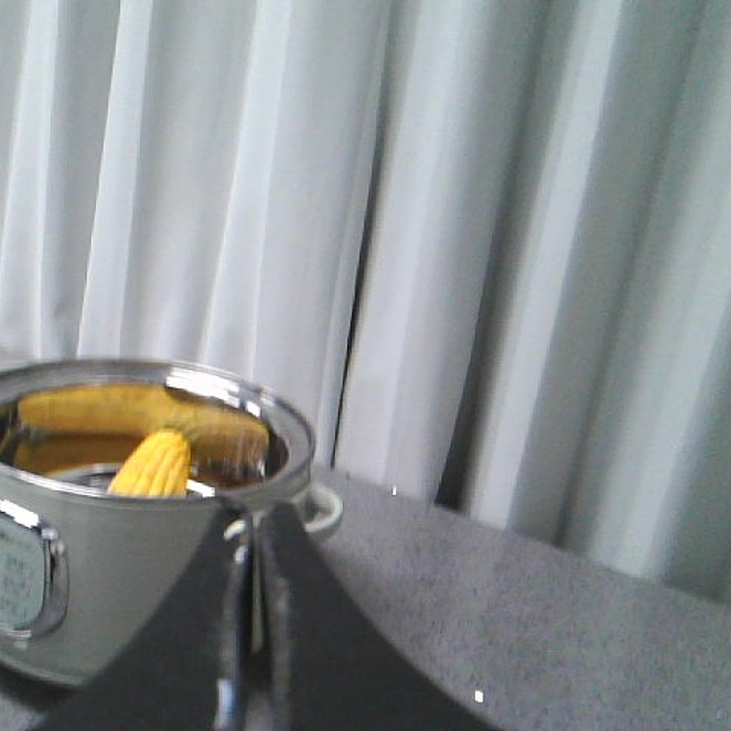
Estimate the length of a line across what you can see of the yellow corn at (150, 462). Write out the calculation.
Actual size ~ 4.4 cm
Edge pixels: (127, 461), (190, 465)
Size in the image = sqrt((190 - 127)**2 + (465 - 461)**2) = 63 px
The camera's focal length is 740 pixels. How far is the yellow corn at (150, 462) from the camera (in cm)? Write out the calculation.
Distance = focal length * actual size / size in the image = 740 * 4.4 / 63 = 51.7 cm
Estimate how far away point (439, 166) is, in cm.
67.9
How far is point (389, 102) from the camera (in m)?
0.723
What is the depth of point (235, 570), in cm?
9.2
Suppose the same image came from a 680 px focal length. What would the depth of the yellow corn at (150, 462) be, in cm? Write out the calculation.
Distance = focal length * actual size / size in the image = 680 * 4.4 / 63 = 47.5 cm
